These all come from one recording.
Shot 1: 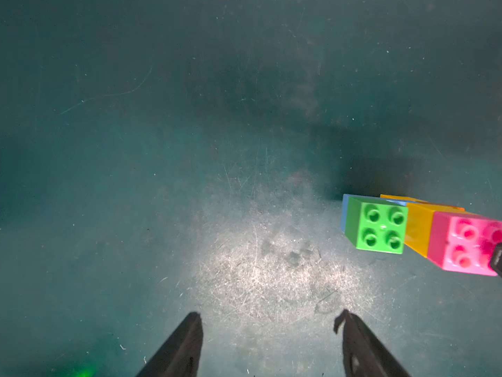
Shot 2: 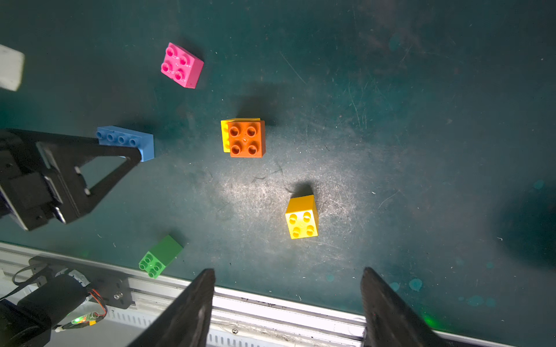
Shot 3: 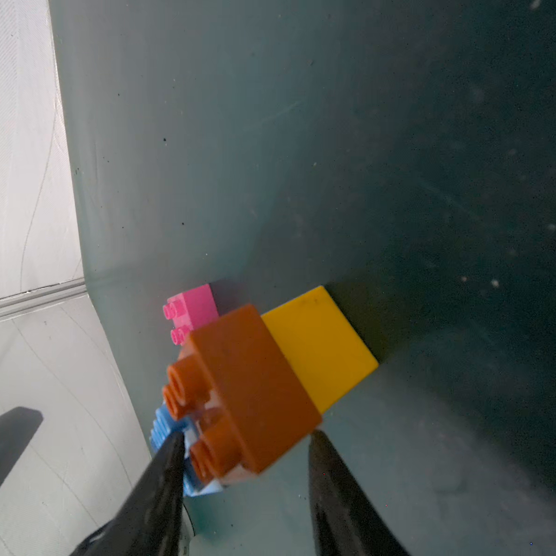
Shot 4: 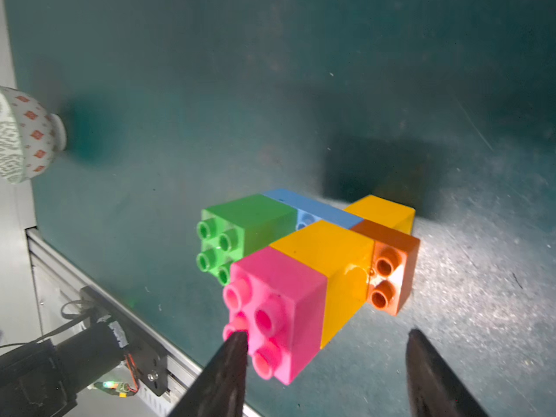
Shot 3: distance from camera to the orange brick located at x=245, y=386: 8.3 centimeters
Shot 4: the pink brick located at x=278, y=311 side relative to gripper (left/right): left
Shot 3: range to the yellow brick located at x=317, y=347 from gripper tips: 3.8 centimeters
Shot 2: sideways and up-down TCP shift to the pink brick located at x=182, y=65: left 11.1 centimeters and up 8.9 centimeters
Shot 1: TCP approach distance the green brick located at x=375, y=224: 9.4 centimeters
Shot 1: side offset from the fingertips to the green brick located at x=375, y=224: right 8.2 centimeters
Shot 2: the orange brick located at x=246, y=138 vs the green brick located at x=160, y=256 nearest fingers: the orange brick
